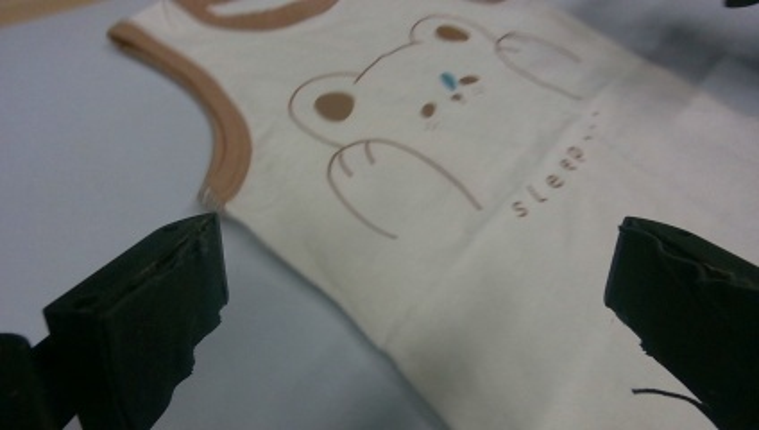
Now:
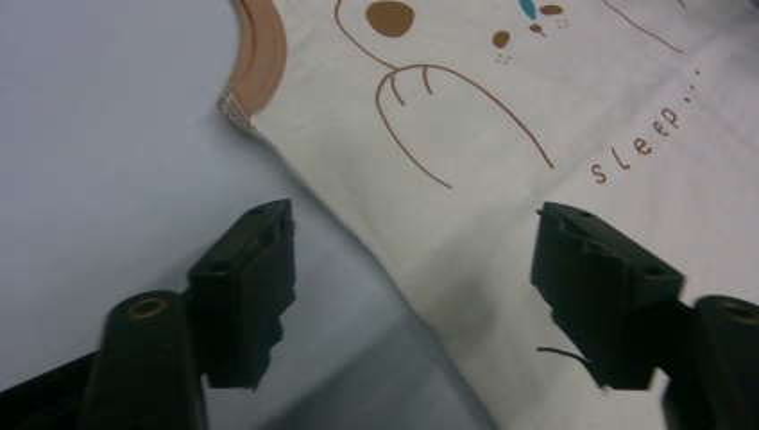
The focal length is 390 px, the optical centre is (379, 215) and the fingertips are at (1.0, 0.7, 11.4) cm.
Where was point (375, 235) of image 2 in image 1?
[335, 286]
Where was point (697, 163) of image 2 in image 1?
[601, 189]
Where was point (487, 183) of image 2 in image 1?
[426, 230]
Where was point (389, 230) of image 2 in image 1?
[346, 279]
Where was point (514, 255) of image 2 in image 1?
[453, 287]
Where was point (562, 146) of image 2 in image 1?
[487, 190]
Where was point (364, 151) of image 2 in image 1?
[321, 218]
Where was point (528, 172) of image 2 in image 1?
[460, 216]
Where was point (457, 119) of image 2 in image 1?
[396, 181]
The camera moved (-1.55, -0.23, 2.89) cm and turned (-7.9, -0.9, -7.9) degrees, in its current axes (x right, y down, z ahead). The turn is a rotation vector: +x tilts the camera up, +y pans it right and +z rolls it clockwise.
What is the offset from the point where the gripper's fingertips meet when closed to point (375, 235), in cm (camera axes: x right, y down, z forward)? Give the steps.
In image 1: (335, 286)
Lens distortion: small
With the camera's turn undone = (335, 286) rotated by (7.9, 0.9, 7.9) degrees = (336, 225)
Disparity in x = 336 - 375 = -39 px
Pixels from centre = 336 - 379 = -43 px
Depth = (focal length × move right - pixels from centre × move ahead) / disparity = (390 × (-1.55) - (-43) × 2.89) / (-39) = (-604.5 - (-124.27)) / (-39) = -480.23 / (-39) = 12.3 cm
Right of the camera = (x - centre x) × depth / focal length = (375 - 379) × 12.3 / 390 = -0.1 cm
Down from the camera = (y - centre y) × depth / focal length = (235 - 215) × 12.3 / 390 = 0.6 cm
From the fingertips = (right, down, depth) - fingertips = (-0.1, 0.6, 12.3) - (1.0, 0.7, 11.4) = (-1.1, -0.1, 0.9) cm
Would the fingertips close on that exact spot? maybe
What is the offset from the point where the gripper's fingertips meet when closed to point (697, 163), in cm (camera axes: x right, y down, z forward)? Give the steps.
In image 1: (601, 189)
Lens distortion: small
With the camera's turn undone = (601, 189) rotated by (7.9, 0.9, 7.9) degrees = (618, 166)
Disparity in x = 618 - 697 = -79 px
Pixels from centre = 618 - 379 = 239 px
Depth = (focal length × move right - pixels from centre × move ahead) / disparity = (390 × (-1.55) - 239 × 2.89) / (-79) = (-604.5 - 690.71) / (-79) = -1295.21 / (-79) = 16.4 cm
Right of the camera = (x - centre x) × depth / focal length = (697 - 379) × 16.4 / 390 = 13.4 cm
Down from the camera = (y - centre y) × depth / focal length = (163 - 215) × 16.4 / 390 = -2.2 cm
From the fingertips = (right, down, depth) - fingertips = (13.4, -2.2, 16.4) - (1.0, 0.7, 11.4) = (12.4, -2.9, 5.0) cm
Would the fingertips close on that exact spot? no
